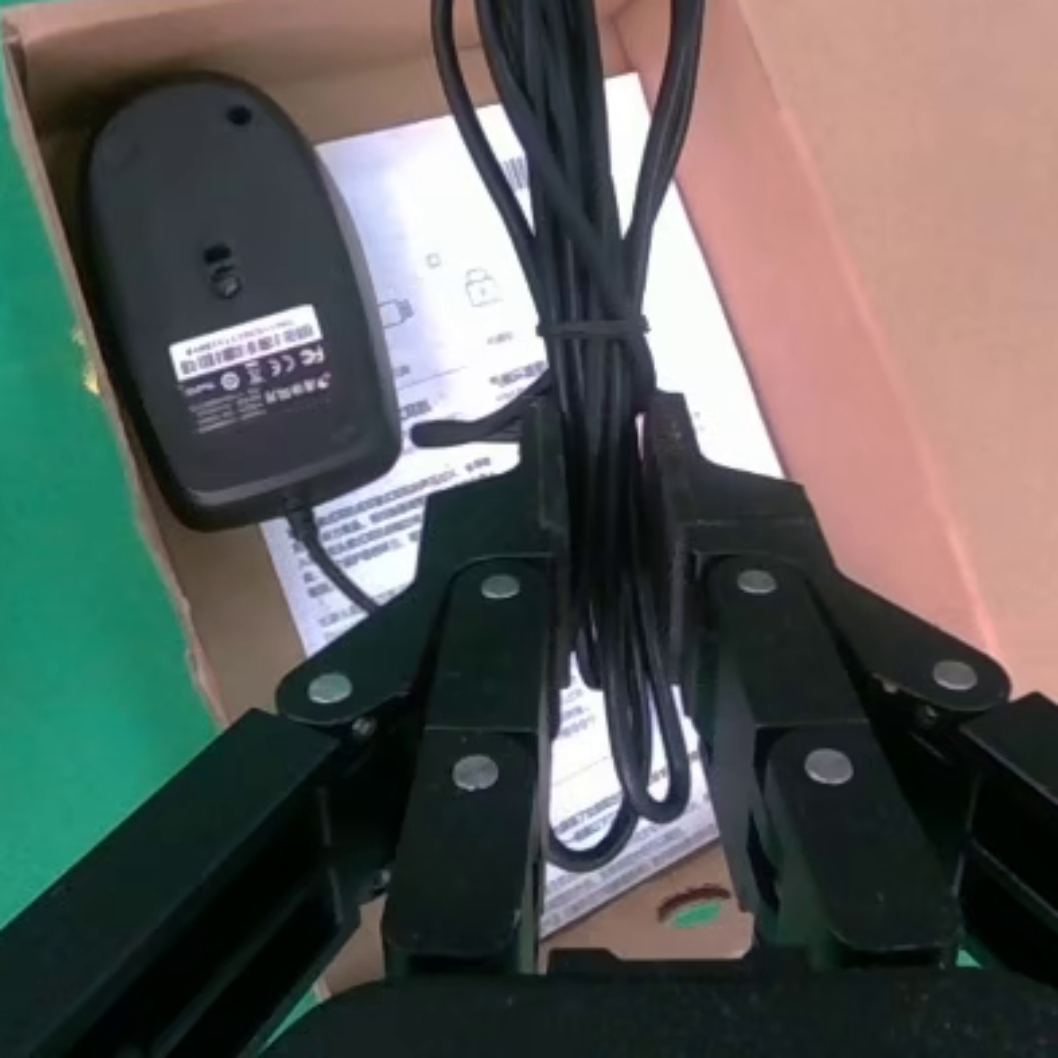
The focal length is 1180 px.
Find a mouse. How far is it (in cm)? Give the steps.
Pixel: (232, 308)
Endpoints: (159, 85), (300, 509)
Size in the image = sqrt((300 - 159)^2 + (509 - 85)^2) = 447 px
Actual size: about 9.9 cm
Depth = focal length * actual size / size in the image = 1180 * 9.9 / 447 = 26.1 cm
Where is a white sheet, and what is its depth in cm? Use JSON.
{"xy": [459, 214], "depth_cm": 32.1}
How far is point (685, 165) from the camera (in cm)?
34.1
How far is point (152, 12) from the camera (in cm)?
25.1
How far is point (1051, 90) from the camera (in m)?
0.33
